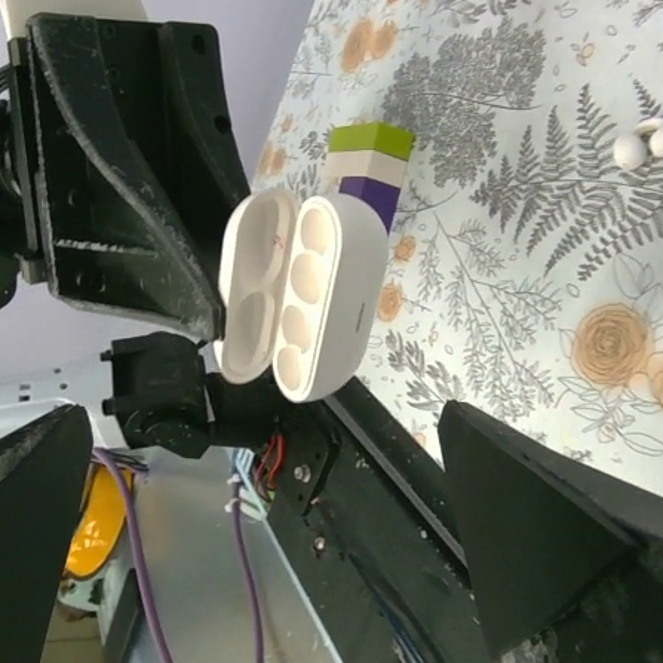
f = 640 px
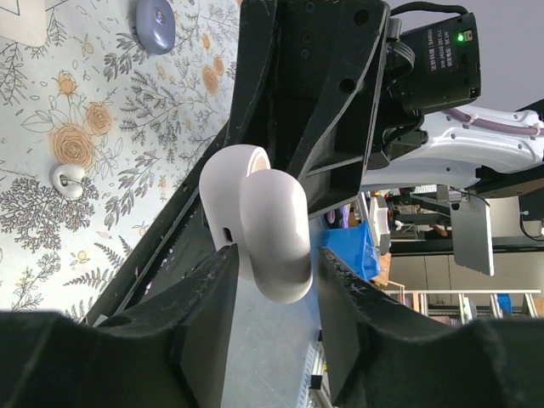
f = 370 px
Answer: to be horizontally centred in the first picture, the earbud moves left.
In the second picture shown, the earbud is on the left.
